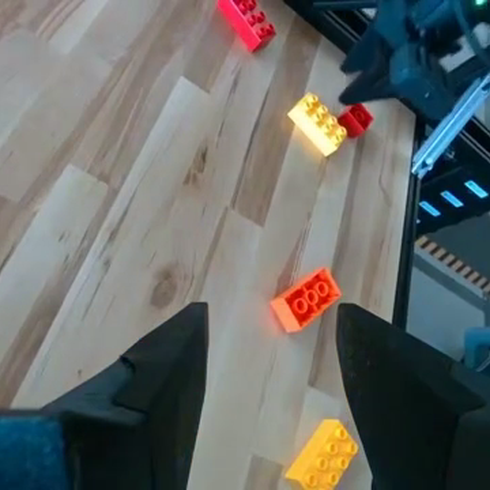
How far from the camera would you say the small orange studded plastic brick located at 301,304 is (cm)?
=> About 39.2 cm.
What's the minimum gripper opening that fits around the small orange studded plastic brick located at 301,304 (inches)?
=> About 1.4 in.
